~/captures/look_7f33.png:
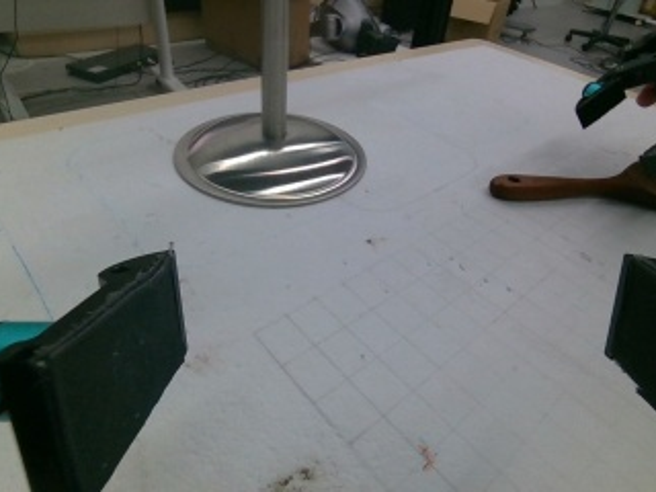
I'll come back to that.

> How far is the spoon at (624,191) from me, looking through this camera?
That's 34.6 centimeters.
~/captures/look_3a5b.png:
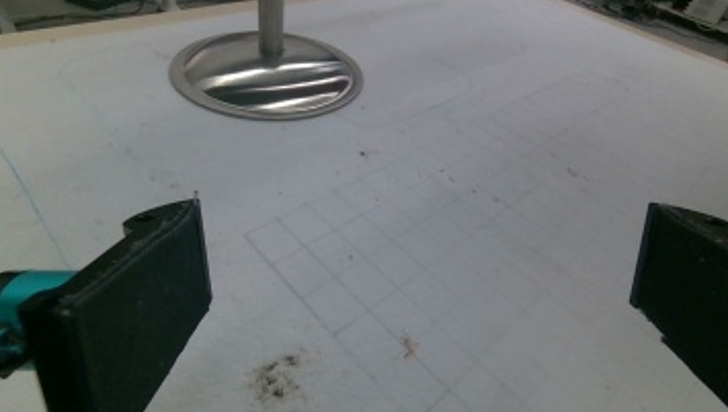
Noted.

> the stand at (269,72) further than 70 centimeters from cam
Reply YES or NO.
NO
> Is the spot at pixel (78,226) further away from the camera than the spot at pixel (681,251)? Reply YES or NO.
YES
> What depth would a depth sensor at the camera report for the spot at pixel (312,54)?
Around 38.2 centimeters.
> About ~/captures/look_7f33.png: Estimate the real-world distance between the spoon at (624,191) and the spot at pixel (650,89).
Around 8.2 centimeters.
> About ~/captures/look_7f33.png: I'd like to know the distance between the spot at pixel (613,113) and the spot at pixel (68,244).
Best guess: 57.0 centimeters.
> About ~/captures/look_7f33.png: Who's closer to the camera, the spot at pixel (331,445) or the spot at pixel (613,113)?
The spot at pixel (331,445) is closer.
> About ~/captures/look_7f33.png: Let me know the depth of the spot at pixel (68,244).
Somewhere near 26.3 centimeters.
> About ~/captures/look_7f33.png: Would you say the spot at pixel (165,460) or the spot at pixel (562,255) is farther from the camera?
the spot at pixel (562,255)
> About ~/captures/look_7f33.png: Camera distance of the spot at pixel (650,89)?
Roughly 33.6 centimeters from the viewpoint.
